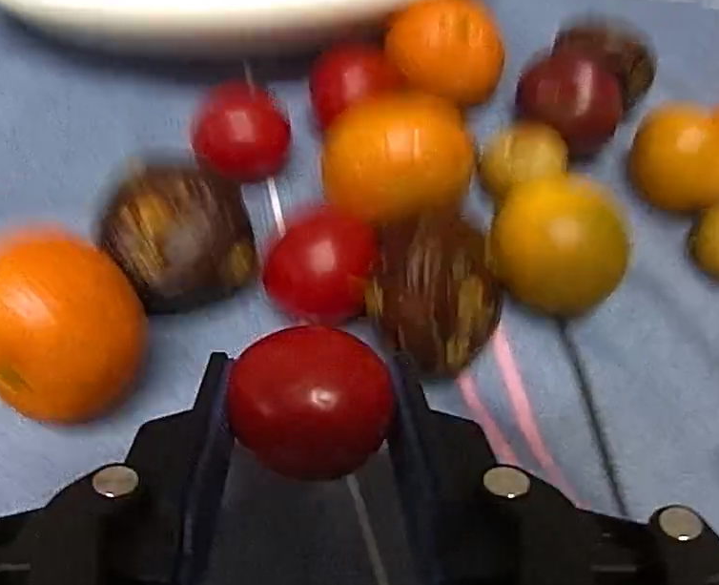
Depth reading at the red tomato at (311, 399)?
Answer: 0.104 m.
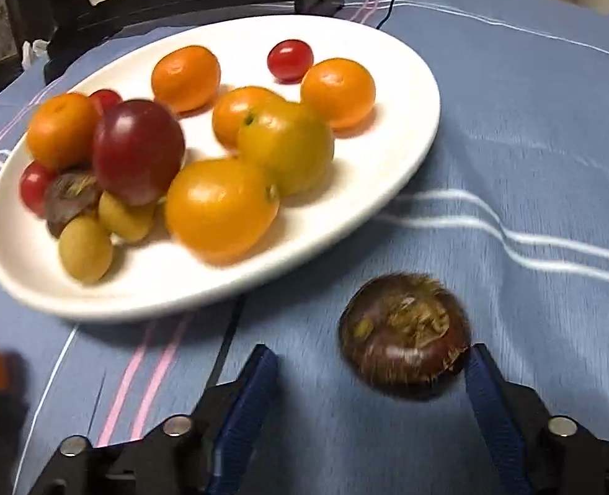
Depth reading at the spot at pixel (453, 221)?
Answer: 0.144 m.
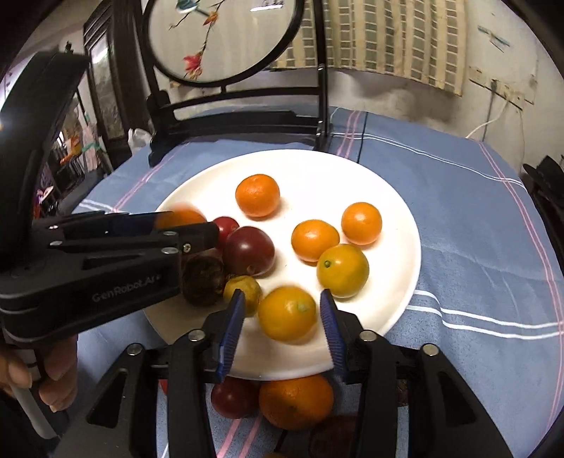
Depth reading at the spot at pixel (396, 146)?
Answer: 0.331 m.
